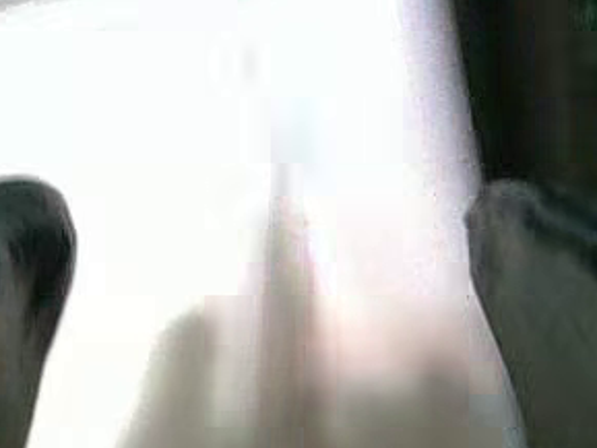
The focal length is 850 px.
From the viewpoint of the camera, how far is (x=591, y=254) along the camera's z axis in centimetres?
7.8

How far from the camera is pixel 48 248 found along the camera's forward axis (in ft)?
0.304

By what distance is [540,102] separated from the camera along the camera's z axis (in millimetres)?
397

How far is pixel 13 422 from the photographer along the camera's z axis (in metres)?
0.084

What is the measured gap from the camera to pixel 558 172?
41.9 cm

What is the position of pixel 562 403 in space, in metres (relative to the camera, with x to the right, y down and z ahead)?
(0.026, 0.017, 0.088)

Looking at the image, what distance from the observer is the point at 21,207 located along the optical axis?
8.7 centimetres

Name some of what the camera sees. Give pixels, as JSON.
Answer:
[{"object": "bright white ledge", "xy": [60, 131]}]

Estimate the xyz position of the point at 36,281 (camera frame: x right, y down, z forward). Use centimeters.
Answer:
(-2.8, 0.6, 8.9)

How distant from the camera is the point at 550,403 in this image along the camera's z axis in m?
0.092

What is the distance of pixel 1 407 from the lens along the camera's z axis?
0.078 meters
